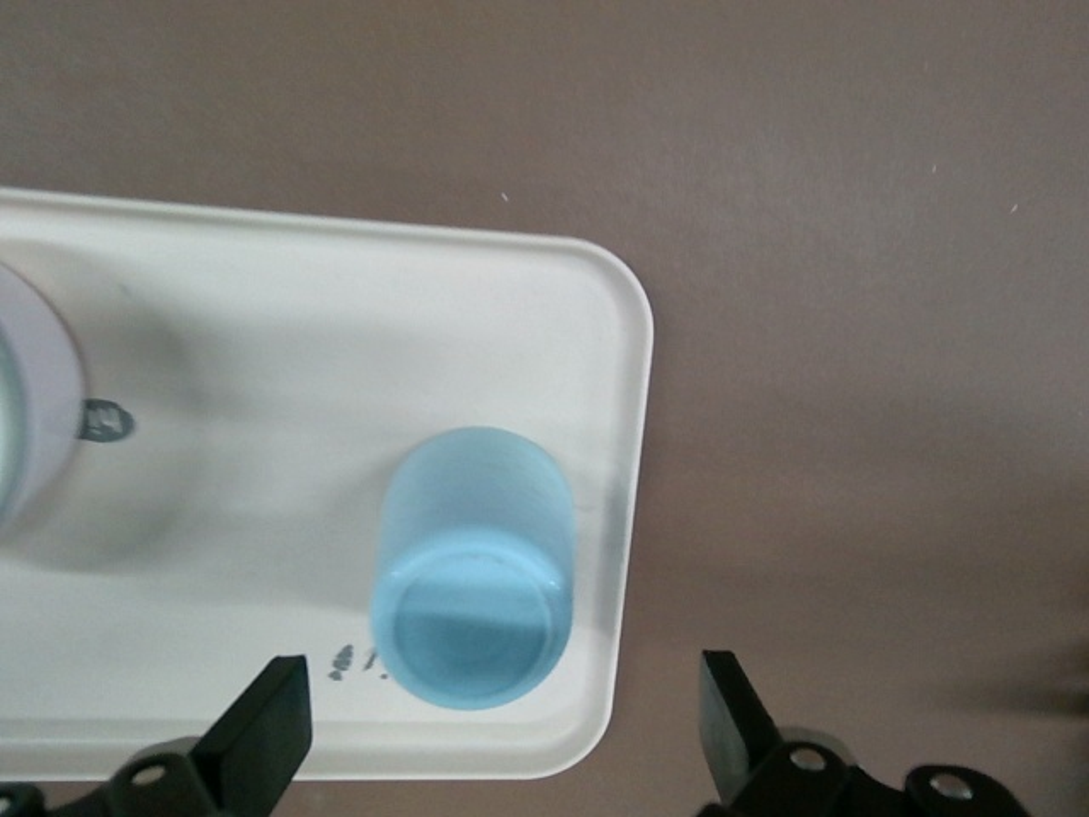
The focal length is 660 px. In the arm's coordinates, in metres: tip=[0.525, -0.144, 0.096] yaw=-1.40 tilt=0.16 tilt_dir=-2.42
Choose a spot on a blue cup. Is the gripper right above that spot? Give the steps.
Blue cup: at (472, 588)
Going straight down, the gripper lands at: (507, 639)
Error right in the image ≈ -0.009 m
Error up in the image ≈ 0.015 m
Image right, in the arm's axes = (cos(yaw), sin(yaw)) = (cos(-1.40), sin(-1.40)) = (0.170, -0.985)
Image up, in the arm's axes = (-sin(yaw), cos(yaw)) = (0.985, 0.170)
Move = error right * image right + error up * image up = -0.009 * (0.170, -0.985) + 0.015 * (0.985, 0.170) = (0.013, 0.011) m
Target = tip + move = (0.525, -0.144) + (0.013, 0.011) = (0.538, -0.133) m
Distance to move = sqrt(0.013^2 + 0.011^2) = 0.017 m
Lined up (within 0.02 m)? 0.017 < 0.02, so yes
